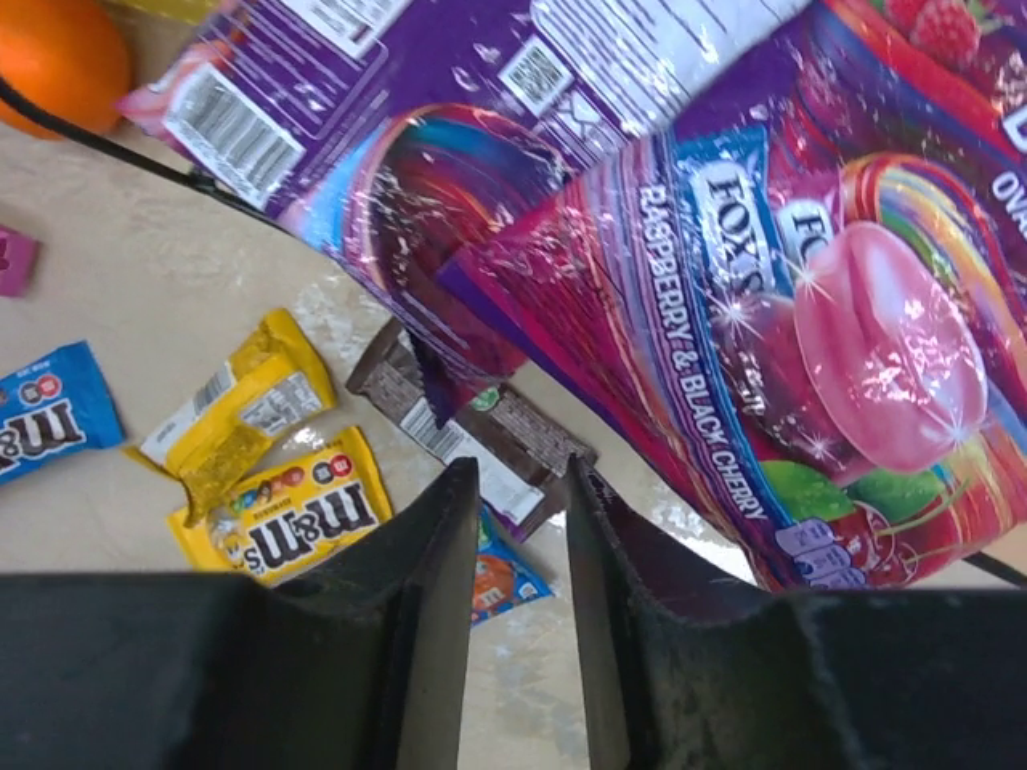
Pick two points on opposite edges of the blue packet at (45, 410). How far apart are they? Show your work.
Real span ≈ 5.6 cm
Edges: (30, 365), (61, 456)
Span in the image = √((61 - 30)² + (456 - 365)²) = 96 px
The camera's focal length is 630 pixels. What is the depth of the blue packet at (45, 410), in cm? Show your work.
Distance from the camera = focal length × real span / span in the image = 630 × 5.6 / 96 = 36.8 cm
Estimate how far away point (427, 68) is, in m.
0.133
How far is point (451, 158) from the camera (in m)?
0.134
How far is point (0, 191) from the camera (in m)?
0.363
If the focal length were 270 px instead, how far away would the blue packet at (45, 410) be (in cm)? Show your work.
Distance from the camera = focal length × real span / span in the image = 270 × 5.6 / 96 = 15.8 cm
